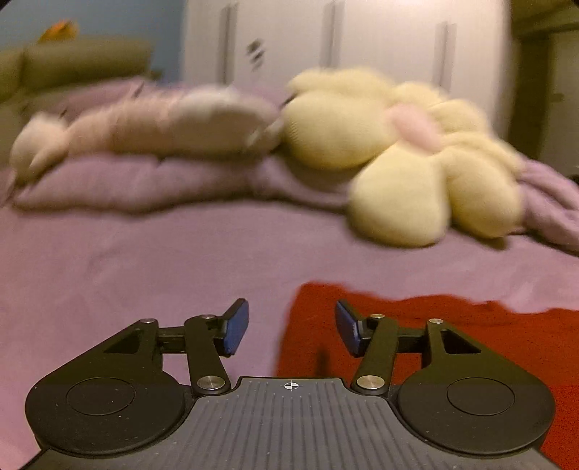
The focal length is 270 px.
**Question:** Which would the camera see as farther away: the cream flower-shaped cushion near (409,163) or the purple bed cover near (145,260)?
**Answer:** The farther one is the cream flower-shaped cushion.

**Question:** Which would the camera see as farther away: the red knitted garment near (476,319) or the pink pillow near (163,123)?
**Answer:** The farther one is the pink pillow.

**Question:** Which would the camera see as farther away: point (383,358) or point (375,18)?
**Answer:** The farther one is point (375,18).

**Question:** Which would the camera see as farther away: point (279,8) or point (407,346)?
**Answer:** The farther one is point (279,8).

